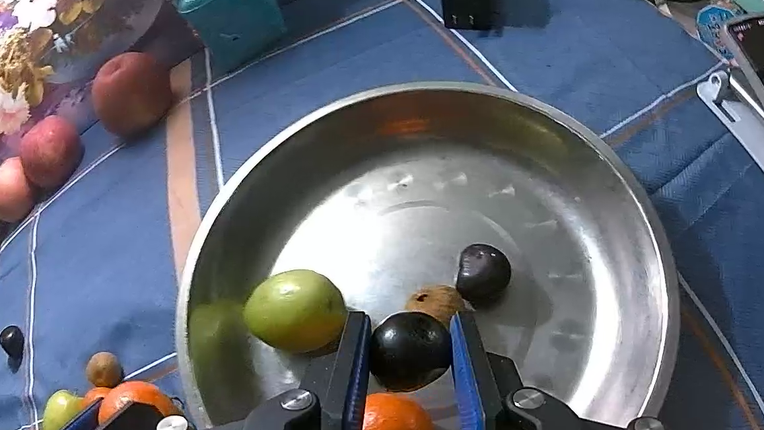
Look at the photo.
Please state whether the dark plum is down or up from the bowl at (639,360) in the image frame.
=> up
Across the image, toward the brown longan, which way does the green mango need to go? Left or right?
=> right
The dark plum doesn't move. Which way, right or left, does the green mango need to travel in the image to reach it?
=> right
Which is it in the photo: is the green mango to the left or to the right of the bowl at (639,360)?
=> left
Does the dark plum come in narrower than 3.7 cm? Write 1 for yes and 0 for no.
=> 1
